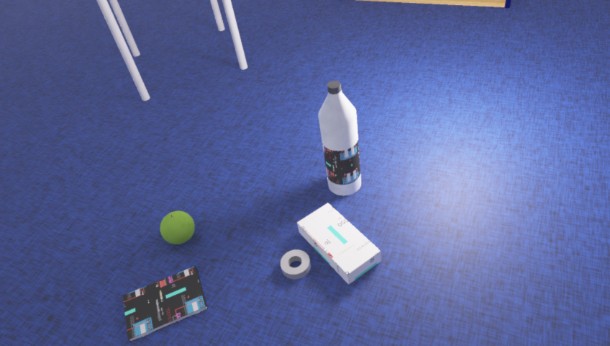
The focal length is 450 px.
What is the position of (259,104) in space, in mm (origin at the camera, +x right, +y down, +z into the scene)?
(-155, -231, 1532)

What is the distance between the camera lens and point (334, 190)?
3.862 ft

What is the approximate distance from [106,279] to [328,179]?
597 mm

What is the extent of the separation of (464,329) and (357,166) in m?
0.445

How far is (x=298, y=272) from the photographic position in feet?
3.291

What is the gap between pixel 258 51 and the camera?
1.805m

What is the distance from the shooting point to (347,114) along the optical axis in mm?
1017

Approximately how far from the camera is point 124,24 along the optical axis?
71.96 inches

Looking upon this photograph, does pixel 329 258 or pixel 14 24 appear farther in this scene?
pixel 14 24

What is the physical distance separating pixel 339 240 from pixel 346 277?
3.54 inches

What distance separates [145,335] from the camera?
3.158 feet

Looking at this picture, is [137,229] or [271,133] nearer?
[137,229]

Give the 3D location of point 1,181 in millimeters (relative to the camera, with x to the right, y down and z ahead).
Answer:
(-958, 26, 1423)

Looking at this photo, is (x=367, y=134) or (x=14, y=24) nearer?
(x=367, y=134)

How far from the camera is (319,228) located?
105.8cm

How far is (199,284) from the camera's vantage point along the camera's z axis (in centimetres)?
102.4

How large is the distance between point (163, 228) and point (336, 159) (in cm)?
44.9
